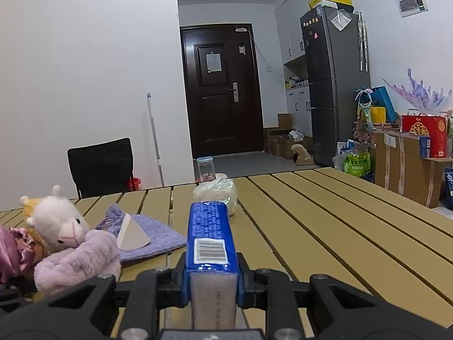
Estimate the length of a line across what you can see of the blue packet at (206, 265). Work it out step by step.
Real size ≈ 2.2 cm
Edge pixels: (185, 265), (238, 265)
Apparent size = 238 − 185 = 53 px
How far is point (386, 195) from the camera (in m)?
0.402
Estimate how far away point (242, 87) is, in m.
3.866
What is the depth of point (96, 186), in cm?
127.3
